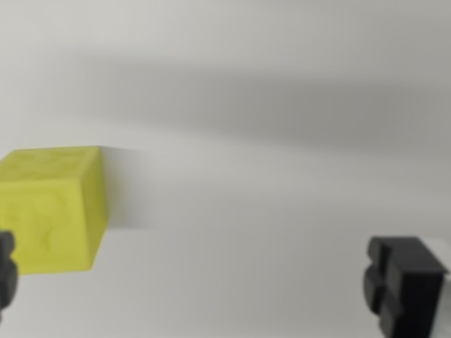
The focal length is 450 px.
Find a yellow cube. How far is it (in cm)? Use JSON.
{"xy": [41, 194], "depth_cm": 22.1}
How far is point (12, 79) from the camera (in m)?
0.261
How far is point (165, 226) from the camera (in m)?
0.282
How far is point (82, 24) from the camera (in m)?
0.252
